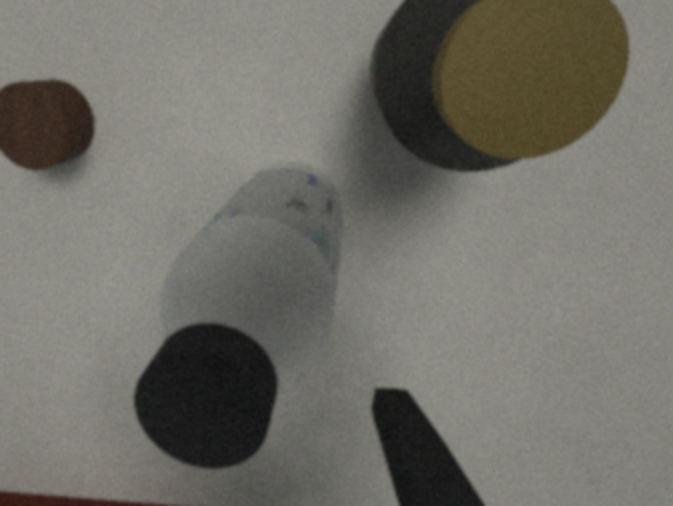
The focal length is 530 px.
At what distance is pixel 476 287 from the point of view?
264 mm

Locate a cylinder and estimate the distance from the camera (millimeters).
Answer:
[40, 123], 216 millimeters

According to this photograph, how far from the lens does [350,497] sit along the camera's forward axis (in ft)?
1.015

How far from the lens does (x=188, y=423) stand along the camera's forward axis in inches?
4.29

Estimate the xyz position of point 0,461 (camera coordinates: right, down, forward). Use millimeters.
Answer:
(-226, 140, 316)

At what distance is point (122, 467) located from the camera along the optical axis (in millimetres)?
312

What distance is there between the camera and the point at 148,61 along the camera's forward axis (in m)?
0.232

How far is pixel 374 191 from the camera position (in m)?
0.250

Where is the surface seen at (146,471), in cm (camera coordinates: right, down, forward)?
(-12.1, 13.8, 31.2)

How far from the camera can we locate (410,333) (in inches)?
10.75

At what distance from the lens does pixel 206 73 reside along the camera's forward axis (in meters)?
0.234

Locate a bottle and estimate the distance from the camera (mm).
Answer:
(254,299), 128 mm
